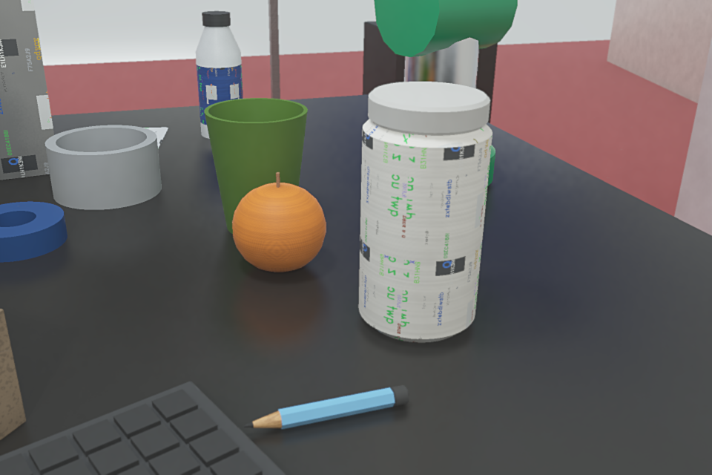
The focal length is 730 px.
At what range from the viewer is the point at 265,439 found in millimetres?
351

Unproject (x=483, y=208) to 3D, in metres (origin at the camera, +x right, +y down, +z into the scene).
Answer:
(0.073, -0.017, 0.416)

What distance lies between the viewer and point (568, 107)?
13.040 ft

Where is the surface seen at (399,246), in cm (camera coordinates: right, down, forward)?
(2.4, 0.5, 40.4)

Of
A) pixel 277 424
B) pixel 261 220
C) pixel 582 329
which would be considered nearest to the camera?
pixel 277 424

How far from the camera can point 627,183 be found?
9.363ft

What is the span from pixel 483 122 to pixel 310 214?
0.484ft

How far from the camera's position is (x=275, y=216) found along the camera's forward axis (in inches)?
18.88

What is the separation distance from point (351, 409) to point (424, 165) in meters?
0.130

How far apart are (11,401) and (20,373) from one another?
0.052 m

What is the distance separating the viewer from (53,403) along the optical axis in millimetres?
374

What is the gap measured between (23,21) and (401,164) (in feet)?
1.407

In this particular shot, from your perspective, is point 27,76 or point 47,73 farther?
point 47,73

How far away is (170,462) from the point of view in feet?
1.020

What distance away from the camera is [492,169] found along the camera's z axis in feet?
2.215

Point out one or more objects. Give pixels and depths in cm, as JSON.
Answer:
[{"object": "pencil", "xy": [334, 408], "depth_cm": 36.2}, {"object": "jar", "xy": [423, 208], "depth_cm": 39.2}]

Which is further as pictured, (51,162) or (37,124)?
(37,124)

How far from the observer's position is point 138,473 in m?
0.304
